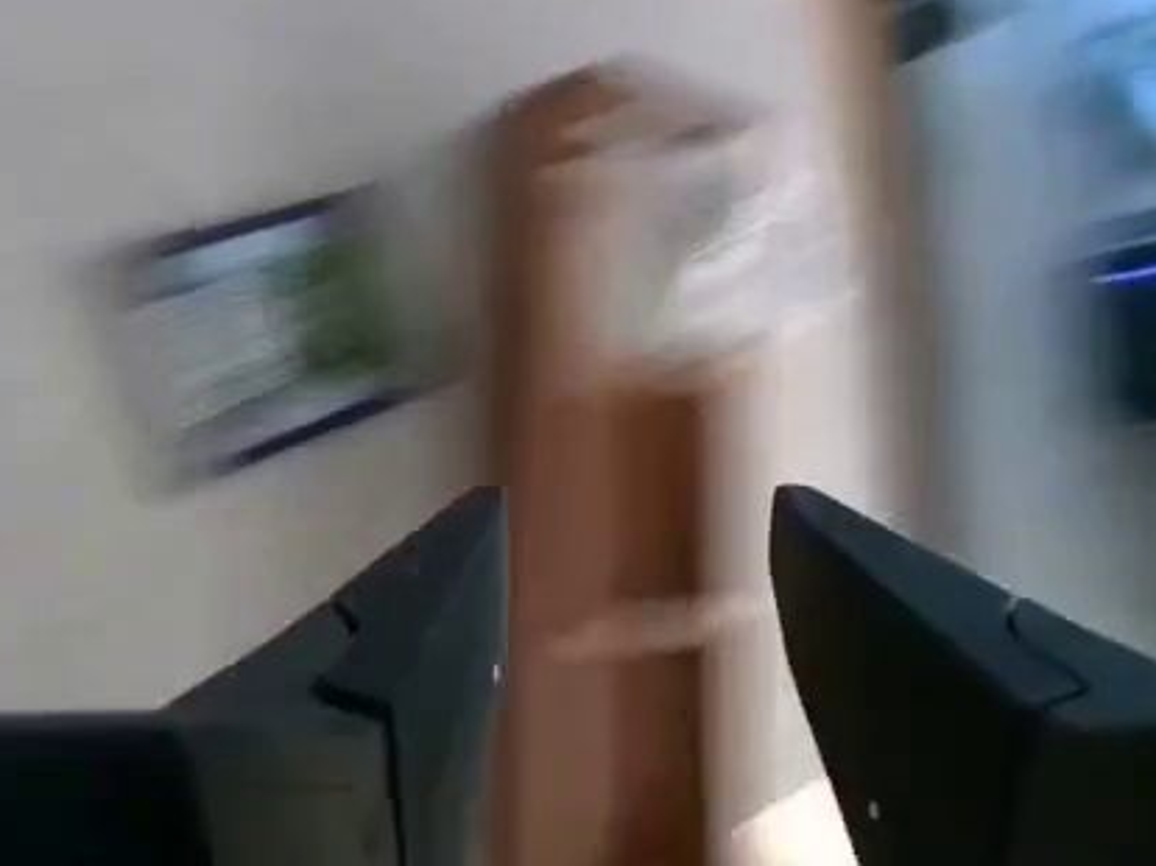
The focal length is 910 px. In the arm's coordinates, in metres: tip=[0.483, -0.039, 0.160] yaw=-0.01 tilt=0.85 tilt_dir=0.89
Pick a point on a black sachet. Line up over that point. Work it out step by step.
Black sachet: at (263, 342)
Going straight down, the gripper lands at: (248, 574)
Error right in the picture ~ -0.003 m
Error up in the picture ~ 0.062 m
Picture right, in the arm's axes = (cos(yaw), sin(yaw)) = (cos(-0.01), sin(-0.01)) = (1.000, -0.010)
Picture up, in the arm's axes = (-sin(yaw), cos(yaw)) = (0.010, 1.000)
Move = error right * picture right + error up * picture up = -0.003 * (1.000, -0.010) + 0.062 * (0.010, 1.000) = (-0.002, 0.062) m
Goal = tip + move = (0.483, -0.039) + (-0.002, 0.062) = (0.481, 0.023) m
Distance to move = sqrt((-0.002)**2 + 0.062**2) = 0.062 m
Lined up before the move (within 0.02 m)? 0.062 >= 0.02, so no
